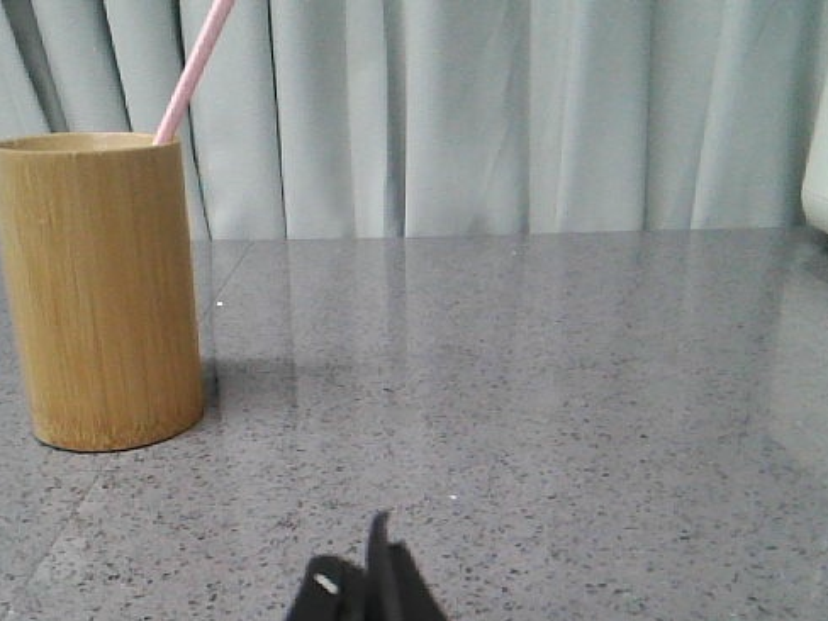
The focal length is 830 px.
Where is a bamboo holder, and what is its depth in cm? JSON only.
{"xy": [99, 289], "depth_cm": 34.5}
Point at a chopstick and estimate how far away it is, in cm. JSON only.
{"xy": [194, 70], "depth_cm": 36.7}
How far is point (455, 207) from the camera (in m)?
0.758
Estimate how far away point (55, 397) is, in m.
0.366
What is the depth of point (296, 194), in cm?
75.5
